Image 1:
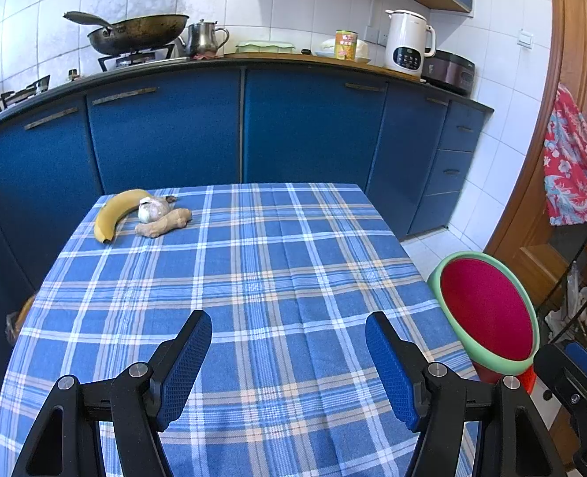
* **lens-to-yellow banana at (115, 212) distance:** 38 cm
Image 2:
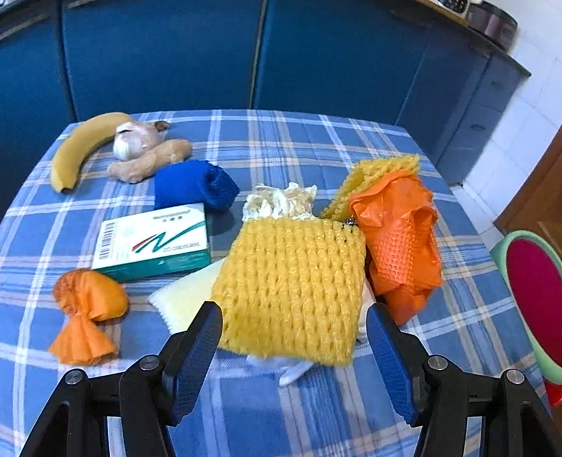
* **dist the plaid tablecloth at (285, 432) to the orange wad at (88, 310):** 15 cm
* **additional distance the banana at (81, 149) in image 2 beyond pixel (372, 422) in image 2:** 11 cm
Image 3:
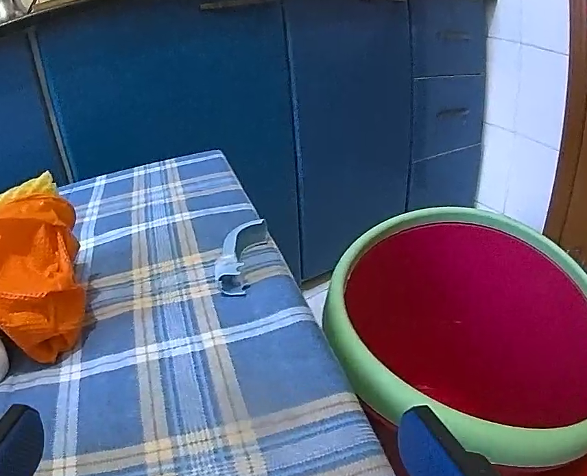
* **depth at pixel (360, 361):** 23 cm
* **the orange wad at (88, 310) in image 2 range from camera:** 15 cm
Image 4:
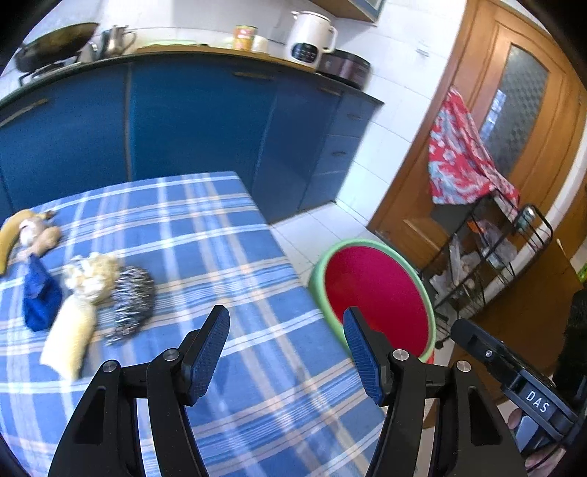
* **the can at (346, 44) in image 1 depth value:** 72 cm
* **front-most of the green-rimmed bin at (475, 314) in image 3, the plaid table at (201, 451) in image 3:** The plaid table
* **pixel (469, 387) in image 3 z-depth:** 43 cm
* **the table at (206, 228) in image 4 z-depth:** 30 cm
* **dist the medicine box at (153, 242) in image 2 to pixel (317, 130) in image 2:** 27 cm
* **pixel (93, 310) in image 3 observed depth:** 26 cm
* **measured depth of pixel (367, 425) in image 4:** 17 cm
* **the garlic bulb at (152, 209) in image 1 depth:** 39 cm
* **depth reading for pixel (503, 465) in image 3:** 18 cm
